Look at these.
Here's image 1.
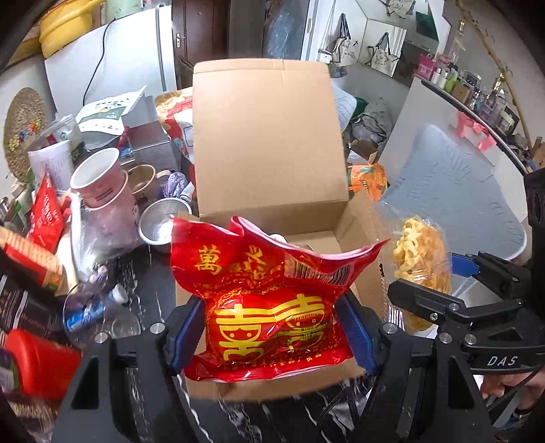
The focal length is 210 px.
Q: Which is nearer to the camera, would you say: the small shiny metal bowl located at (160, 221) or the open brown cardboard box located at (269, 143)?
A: the open brown cardboard box
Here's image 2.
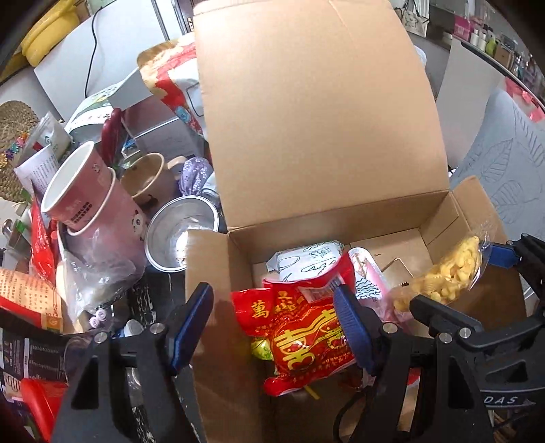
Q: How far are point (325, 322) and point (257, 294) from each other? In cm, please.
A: 5.1 centimetres
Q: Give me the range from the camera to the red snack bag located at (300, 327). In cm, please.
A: 12.9 centimetres
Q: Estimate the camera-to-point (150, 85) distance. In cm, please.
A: 13.1 centimetres
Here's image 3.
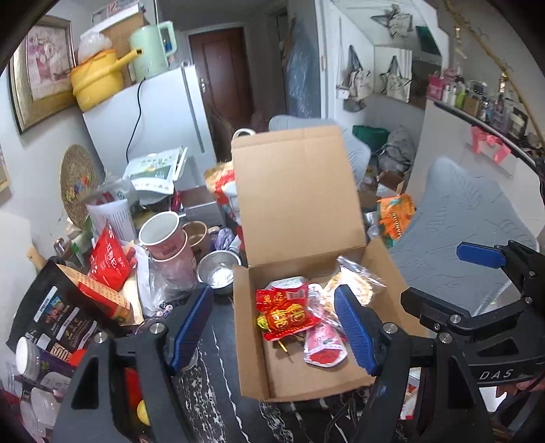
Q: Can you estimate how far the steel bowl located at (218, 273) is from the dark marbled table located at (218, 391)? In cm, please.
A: 26.1 centimetres
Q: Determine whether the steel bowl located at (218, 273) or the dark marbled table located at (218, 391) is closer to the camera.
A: the dark marbled table
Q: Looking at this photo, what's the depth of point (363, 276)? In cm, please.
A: 33.5 centimetres
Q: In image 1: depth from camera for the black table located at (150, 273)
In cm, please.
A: 31.0 centimetres
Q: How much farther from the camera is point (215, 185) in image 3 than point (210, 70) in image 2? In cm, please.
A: 24.1 centimetres
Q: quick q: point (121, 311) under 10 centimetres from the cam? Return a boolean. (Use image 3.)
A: false
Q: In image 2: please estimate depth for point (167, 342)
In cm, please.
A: 6.7 centimetres
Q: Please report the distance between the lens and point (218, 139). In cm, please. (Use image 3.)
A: 98.8 centimetres
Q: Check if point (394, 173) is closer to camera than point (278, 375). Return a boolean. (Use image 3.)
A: false
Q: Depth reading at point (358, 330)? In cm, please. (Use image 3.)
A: 7.7 centimetres
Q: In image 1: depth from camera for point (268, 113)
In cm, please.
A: 27.1 centimetres
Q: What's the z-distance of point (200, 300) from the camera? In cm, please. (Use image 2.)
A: 9.5 centimetres
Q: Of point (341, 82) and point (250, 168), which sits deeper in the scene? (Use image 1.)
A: point (341, 82)
